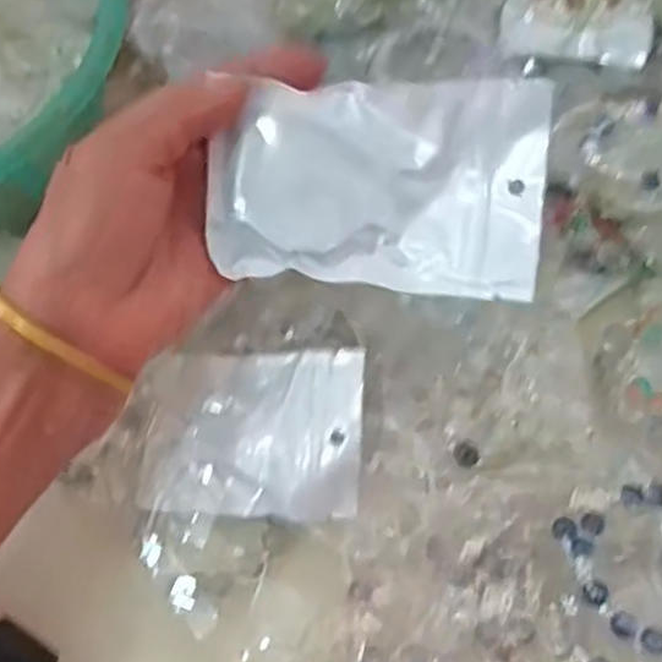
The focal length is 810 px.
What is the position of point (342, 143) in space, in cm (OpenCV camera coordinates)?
(0.4, -6.8, 29.3)

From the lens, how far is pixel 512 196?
0.939ft

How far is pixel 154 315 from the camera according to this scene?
291 mm

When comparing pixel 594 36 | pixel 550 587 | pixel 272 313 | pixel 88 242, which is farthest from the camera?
pixel 594 36

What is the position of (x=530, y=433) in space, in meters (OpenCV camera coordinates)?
(0.081, 0.041, 0.325)

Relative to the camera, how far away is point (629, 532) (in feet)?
1.041

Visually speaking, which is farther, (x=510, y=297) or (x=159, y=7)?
(x=159, y=7)

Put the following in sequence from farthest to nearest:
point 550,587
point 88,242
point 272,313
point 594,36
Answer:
1. point 594,36
2. point 272,313
3. point 550,587
4. point 88,242

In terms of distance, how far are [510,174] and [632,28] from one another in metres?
0.181

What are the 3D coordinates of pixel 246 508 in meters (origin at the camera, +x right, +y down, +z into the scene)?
(-0.034, 0.071, 0.322)

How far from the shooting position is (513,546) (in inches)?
12.47

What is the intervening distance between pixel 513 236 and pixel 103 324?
0.147 m

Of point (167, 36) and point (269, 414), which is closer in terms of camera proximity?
point (269, 414)

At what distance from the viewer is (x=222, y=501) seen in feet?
1.059

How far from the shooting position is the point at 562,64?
0.411m

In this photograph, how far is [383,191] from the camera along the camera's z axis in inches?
11.65

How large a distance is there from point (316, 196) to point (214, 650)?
0.177m

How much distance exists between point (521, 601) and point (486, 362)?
0.305 ft

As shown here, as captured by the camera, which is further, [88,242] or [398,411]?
[398,411]

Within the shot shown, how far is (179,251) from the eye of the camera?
0.984ft

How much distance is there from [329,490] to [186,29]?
267 millimetres

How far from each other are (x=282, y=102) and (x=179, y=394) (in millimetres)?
127

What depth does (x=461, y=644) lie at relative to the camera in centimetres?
29.9
